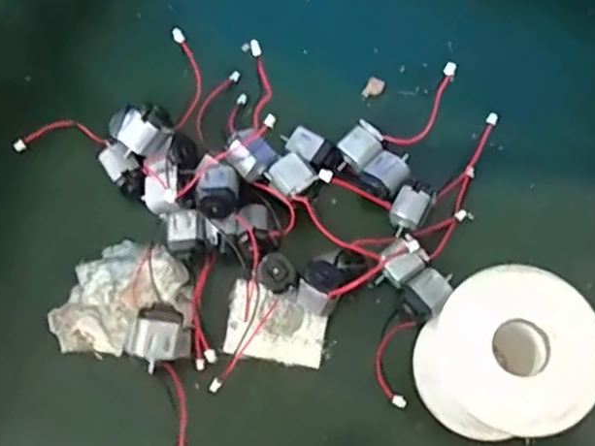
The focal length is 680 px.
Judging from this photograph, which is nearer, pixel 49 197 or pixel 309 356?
pixel 309 356

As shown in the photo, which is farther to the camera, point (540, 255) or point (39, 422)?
point (39, 422)

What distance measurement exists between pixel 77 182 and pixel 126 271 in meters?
0.158

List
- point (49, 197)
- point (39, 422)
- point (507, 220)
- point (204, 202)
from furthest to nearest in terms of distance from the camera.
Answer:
point (39, 422)
point (49, 197)
point (507, 220)
point (204, 202)

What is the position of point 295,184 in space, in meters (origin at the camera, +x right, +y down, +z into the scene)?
(-0.001, -0.018, 0.317)

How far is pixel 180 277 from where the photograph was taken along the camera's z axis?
0.332 metres

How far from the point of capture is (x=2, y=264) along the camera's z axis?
1.470 feet

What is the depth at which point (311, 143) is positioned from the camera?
1.115 feet

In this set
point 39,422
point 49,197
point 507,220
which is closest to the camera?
point 507,220

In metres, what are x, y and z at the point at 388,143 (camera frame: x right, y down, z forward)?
(0.045, -0.039, 0.337)

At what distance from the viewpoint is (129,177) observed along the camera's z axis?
334 mm

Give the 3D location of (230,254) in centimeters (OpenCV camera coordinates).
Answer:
(-3.2, 1.5, 32.7)

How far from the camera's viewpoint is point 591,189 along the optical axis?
1.140 ft

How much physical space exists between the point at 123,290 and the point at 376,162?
0.450 feet

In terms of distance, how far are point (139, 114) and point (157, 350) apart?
0.110 m

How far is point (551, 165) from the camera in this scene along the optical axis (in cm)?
35.2

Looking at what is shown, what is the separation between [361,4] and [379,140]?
0.093 metres

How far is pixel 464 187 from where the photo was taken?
13.37 inches

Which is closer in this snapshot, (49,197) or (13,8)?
(13,8)

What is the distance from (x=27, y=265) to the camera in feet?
1.516

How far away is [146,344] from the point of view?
0.290 metres

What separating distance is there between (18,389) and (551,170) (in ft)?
1.277

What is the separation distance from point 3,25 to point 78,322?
0.558 ft
